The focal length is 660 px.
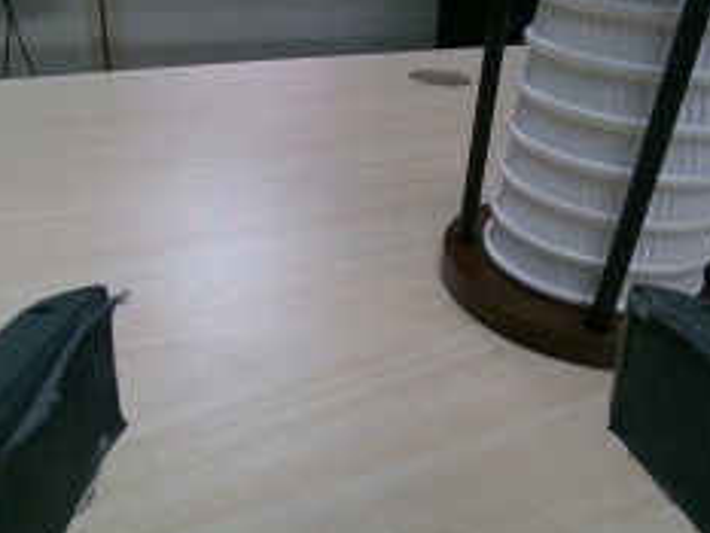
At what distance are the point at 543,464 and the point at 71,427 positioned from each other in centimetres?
13.7

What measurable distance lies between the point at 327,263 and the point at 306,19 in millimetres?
1595

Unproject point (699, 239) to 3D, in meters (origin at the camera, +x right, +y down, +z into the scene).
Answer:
(0.108, -0.008, 0.218)

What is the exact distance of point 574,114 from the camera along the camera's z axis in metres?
0.204

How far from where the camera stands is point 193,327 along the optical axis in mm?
217

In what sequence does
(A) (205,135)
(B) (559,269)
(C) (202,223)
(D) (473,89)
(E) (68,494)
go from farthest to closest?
(D) (473,89) → (A) (205,135) → (C) (202,223) → (B) (559,269) → (E) (68,494)

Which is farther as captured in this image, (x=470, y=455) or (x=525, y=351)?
(x=525, y=351)

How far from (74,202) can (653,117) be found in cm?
23.2

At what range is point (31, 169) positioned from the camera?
0.319 meters

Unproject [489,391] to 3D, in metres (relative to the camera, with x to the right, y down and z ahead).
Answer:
(0.040, 0.038, 0.204)

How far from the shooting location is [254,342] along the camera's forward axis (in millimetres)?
214

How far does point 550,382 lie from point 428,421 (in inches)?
1.79

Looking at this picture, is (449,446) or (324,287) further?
(324,287)

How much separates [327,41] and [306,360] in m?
1.694

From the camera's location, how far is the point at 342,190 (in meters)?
0.323

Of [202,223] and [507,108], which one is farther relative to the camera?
[507,108]

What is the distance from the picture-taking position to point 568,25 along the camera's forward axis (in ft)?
0.660

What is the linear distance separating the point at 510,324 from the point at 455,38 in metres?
1.395

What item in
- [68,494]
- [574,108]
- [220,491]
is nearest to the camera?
[68,494]

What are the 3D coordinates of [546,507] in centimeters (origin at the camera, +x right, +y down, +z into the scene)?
(4.7, 6.0, 16.7)

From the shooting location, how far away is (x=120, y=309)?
0.729 feet

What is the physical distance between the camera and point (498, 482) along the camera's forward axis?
17.3 centimetres

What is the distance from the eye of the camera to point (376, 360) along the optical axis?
211 millimetres
